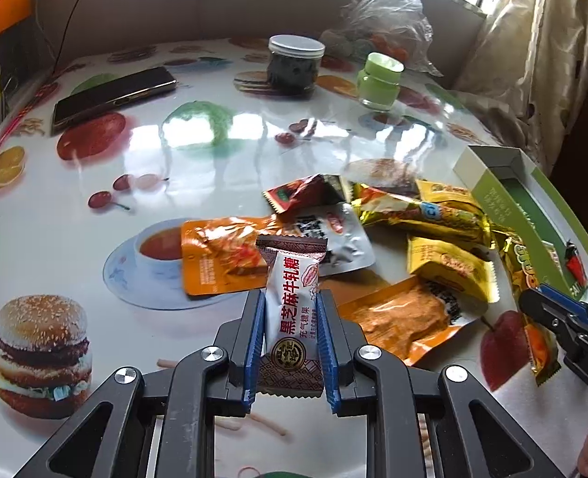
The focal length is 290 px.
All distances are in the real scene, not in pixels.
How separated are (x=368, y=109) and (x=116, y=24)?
486 millimetres

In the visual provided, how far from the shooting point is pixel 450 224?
0.662ft

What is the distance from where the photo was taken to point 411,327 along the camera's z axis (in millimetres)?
161

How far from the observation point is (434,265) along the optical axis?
17.5 centimetres

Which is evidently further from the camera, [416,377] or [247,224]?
[247,224]

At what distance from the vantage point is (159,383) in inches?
2.75

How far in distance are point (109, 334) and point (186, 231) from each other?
84 millimetres

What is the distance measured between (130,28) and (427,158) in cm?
55.2

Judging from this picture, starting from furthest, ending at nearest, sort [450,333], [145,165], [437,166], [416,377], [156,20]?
[156,20] > [437,166] > [145,165] > [450,333] > [416,377]

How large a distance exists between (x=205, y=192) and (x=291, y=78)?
20.4 centimetres

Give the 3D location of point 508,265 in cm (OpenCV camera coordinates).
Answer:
(16.5, 2.2, 17.4)

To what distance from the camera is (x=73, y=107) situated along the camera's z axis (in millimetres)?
238

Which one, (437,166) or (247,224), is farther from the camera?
(437,166)

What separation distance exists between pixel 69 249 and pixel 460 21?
0.923 metres

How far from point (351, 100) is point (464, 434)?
0.369 m

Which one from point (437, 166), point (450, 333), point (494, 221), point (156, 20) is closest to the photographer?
point (450, 333)

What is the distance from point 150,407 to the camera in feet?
0.210

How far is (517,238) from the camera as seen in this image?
0.577ft

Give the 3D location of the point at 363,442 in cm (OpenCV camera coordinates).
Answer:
(3.9, 11.3, 12.6)

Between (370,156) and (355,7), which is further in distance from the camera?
(355,7)

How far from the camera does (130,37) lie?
0.376 m

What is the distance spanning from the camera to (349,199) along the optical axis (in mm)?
201

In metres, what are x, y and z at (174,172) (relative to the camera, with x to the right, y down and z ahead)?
(-0.096, -0.053, 0.213)
